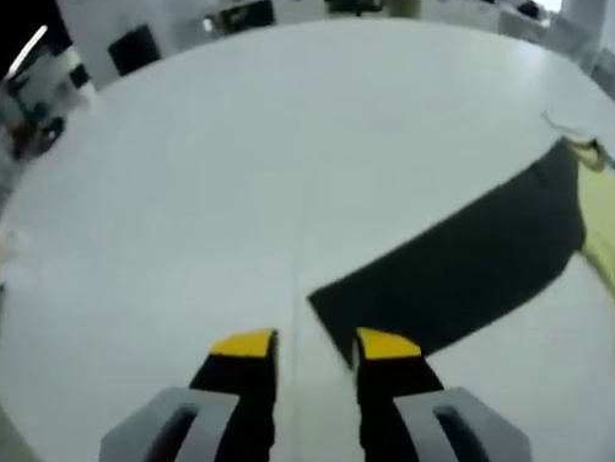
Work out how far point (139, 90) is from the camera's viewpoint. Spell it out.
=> fifty-six centimetres
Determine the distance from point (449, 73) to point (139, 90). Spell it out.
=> eighty centimetres
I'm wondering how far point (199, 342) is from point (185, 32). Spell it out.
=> two hundred sixty-eight centimetres
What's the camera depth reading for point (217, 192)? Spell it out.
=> twenty-eight centimetres
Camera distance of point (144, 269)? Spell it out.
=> twenty-four centimetres
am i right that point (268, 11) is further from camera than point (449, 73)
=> yes
